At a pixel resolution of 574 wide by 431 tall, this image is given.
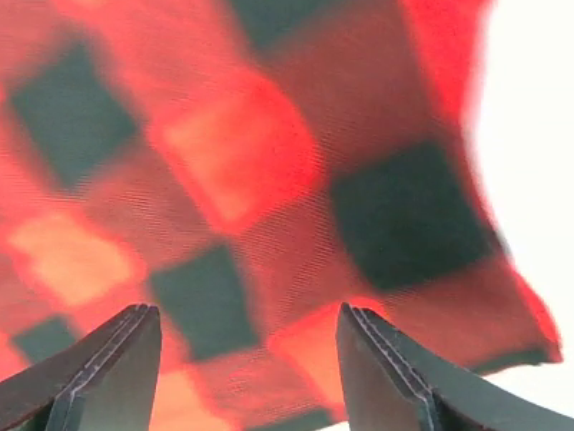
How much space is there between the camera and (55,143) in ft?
0.54

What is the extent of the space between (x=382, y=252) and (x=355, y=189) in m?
0.02

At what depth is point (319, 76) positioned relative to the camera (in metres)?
0.14

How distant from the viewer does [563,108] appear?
0.14 m

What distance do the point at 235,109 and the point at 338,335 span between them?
0.07 m

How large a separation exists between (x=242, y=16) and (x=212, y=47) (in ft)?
0.04

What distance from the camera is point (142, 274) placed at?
0.603 feet

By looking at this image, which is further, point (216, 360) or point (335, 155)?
point (216, 360)

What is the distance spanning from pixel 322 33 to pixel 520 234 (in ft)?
0.24

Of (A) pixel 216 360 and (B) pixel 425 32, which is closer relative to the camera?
(B) pixel 425 32

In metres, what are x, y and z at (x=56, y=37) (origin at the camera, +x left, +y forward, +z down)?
(0.063, 0.153, -0.049)

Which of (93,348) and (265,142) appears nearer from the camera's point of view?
(93,348)

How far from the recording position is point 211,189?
0.16 metres

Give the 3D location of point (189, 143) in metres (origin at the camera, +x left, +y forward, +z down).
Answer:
(0.028, 0.160, -0.020)

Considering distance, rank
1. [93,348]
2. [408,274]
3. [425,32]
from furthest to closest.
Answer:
[408,274]
[425,32]
[93,348]

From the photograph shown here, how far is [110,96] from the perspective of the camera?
15.7 centimetres

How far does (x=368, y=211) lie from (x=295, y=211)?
0.02 metres

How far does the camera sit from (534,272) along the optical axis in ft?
0.51

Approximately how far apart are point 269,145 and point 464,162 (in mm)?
50

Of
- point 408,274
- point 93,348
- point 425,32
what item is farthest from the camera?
point 408,274

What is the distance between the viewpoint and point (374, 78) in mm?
140

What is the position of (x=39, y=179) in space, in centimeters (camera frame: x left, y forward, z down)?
(7.8, 17.2, -1.1)

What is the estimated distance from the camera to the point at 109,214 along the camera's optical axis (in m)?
0.17
